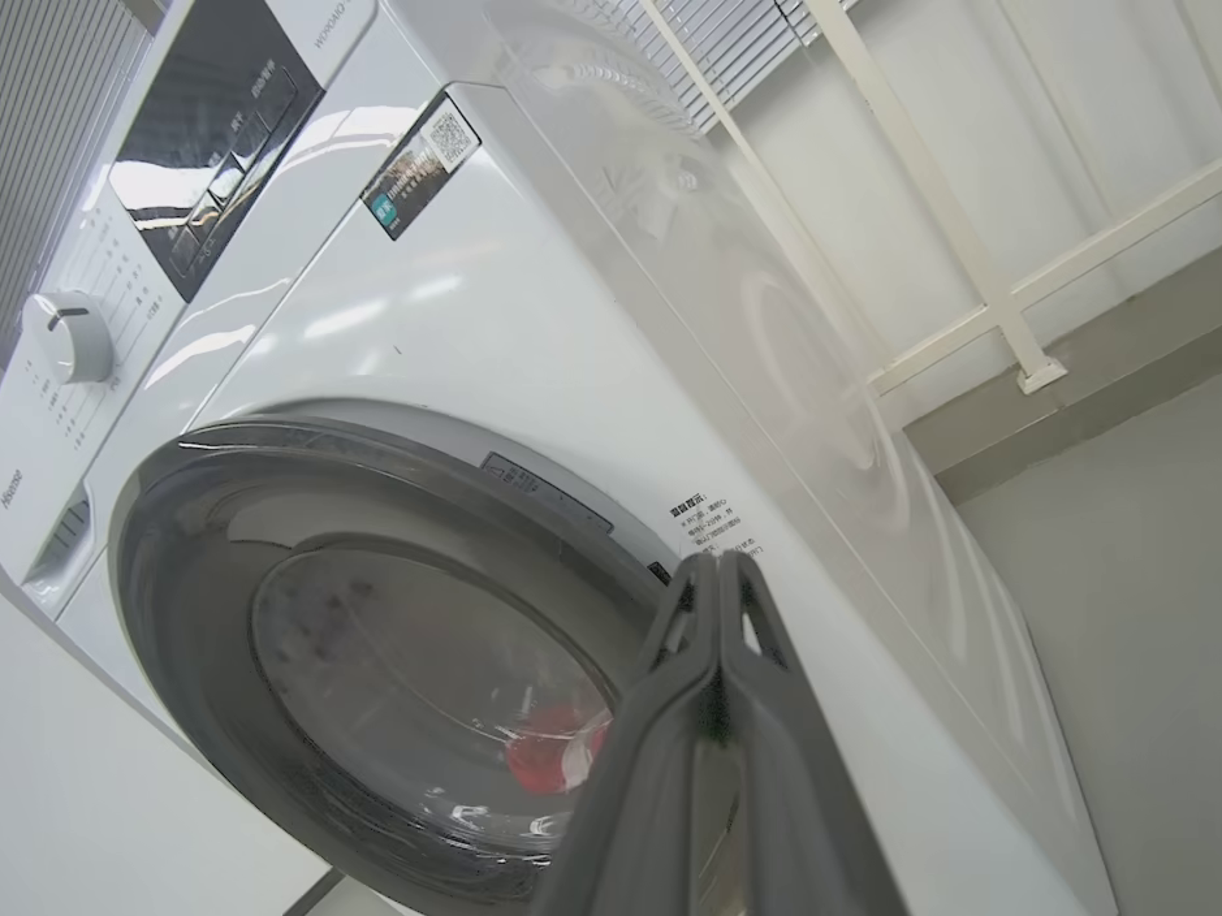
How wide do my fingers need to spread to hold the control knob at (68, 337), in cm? 4.3 centimetres
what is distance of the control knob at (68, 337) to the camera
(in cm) 36.0 centimetres
